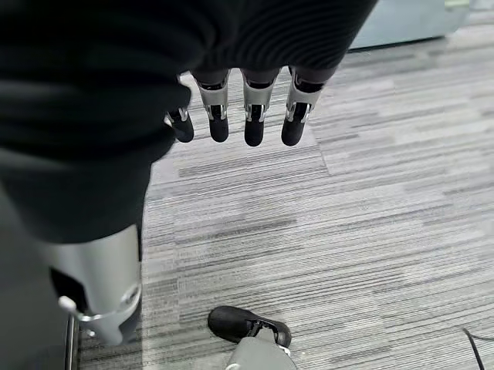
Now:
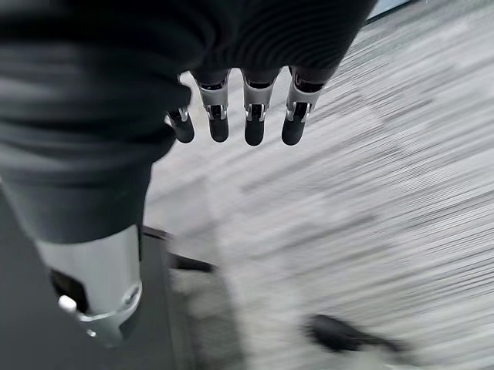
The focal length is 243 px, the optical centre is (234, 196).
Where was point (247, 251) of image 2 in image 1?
[172, 235]
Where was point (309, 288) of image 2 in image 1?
[227, 278]
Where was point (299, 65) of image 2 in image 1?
on the gripper
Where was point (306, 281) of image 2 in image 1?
[226, 271]
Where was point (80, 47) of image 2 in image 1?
on the gripper
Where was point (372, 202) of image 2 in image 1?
[296, 208]
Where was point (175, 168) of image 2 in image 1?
hidden
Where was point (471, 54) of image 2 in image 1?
[391, 108]
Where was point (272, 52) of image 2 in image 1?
on the gripper
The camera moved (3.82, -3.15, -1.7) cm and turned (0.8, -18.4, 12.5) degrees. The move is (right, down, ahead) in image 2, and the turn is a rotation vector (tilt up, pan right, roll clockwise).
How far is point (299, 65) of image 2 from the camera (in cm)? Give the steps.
In image 1: it moves with the camera, so can't triangulate
Depth by eye ~ 9.1 cm
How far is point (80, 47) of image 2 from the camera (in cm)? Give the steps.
In image 1: it moves with the camera, so can't triangulate
Depth by eye ~ 4.5 cm
